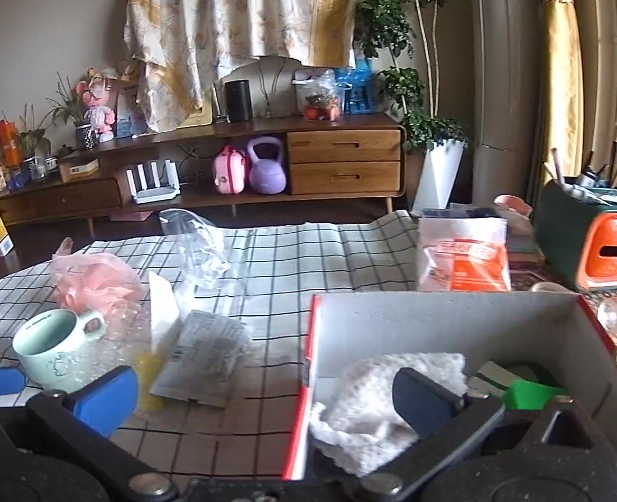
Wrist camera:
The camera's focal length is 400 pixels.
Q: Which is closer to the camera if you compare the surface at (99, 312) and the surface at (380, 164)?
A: The surface at (99, 312) is closer to the camera.
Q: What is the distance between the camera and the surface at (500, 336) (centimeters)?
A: About 34.6 cm from the camera.
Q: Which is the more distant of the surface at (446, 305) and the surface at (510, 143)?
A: The surface at (510, 143) lies farther out.
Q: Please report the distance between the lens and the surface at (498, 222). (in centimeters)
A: About 46.6 cm from the camera.
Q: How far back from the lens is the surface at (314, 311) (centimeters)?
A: I'd say 32.3 cm.
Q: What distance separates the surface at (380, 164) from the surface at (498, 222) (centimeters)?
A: I'd say 124.9 cm.
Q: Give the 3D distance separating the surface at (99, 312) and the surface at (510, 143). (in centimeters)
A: It comes to 167.4 cm.
